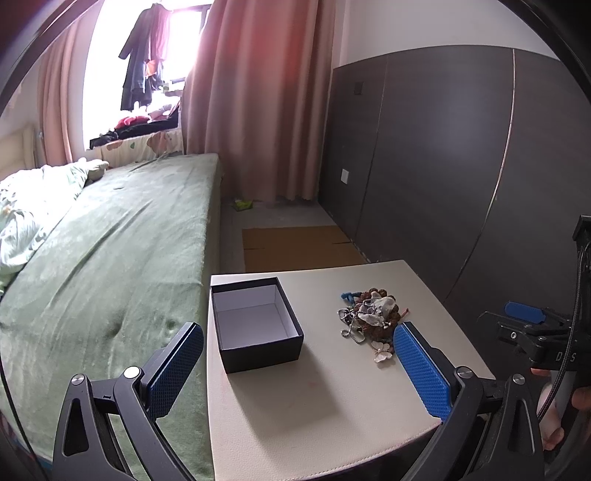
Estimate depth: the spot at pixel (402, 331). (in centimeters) About 9.6 cm
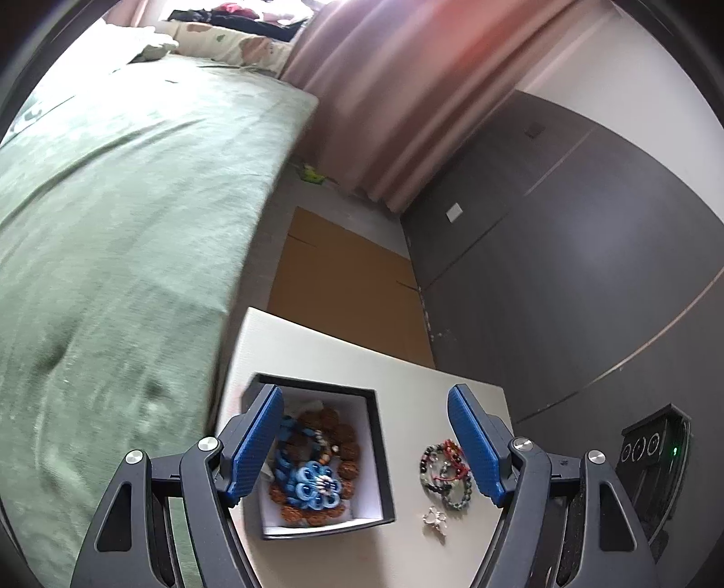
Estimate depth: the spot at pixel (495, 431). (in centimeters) About 8.3 cm
